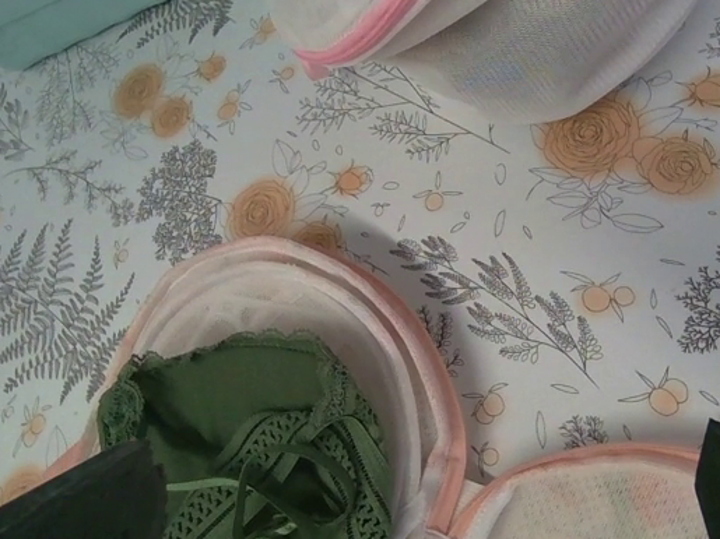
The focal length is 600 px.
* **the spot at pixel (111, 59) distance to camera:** 42.8 cm
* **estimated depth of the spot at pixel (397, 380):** 23.7 cm
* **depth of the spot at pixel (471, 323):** 25.7 cm
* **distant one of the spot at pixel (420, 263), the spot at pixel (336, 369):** the spot at pixel (420, 263)
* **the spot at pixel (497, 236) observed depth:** 26.5 cm
